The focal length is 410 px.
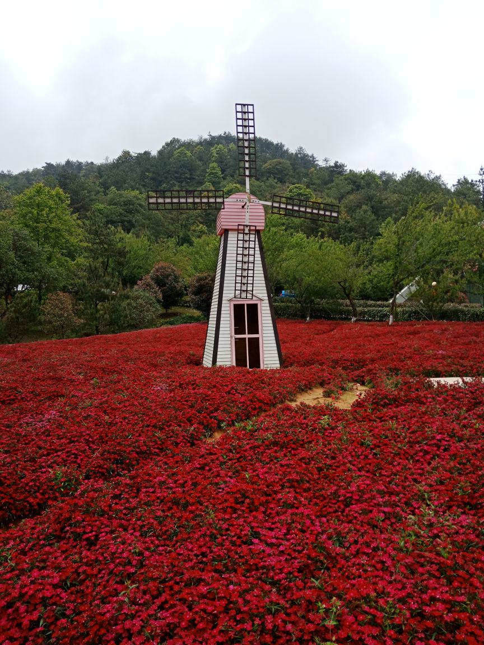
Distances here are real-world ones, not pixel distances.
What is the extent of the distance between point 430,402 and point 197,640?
278 inches

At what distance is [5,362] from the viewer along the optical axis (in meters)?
14.7

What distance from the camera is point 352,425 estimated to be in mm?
8086

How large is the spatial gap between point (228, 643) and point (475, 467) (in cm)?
446

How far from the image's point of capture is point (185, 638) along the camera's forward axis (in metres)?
3.55

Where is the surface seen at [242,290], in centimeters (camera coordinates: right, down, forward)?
(1, -112, 1419)

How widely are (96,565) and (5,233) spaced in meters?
30.1

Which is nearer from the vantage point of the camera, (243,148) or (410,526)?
(410,526)

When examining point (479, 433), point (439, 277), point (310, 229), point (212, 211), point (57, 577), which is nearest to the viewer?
point (57, 577)

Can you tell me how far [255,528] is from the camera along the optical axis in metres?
5.04

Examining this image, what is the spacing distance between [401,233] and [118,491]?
24.7 metres

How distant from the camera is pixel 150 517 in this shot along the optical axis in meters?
5.38

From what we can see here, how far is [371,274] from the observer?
38.2m

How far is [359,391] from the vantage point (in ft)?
37.6

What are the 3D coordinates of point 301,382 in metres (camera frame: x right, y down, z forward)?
(1.67, 1.68, 11.48)

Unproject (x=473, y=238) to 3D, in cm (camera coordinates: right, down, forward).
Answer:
(1409, -513, 2473)

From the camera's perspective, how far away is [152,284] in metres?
38.7

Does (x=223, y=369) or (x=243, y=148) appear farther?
(x=243, y=148)

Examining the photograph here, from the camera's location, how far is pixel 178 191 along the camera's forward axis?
15086mm

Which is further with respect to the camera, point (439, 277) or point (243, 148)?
point (439, 277)

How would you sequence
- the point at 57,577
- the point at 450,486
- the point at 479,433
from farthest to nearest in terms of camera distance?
the point at 479,433 > the point at 450,486 > the point at 57,577

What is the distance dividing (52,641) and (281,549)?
2.37m

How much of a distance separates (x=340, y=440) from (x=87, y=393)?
6596 millimetres
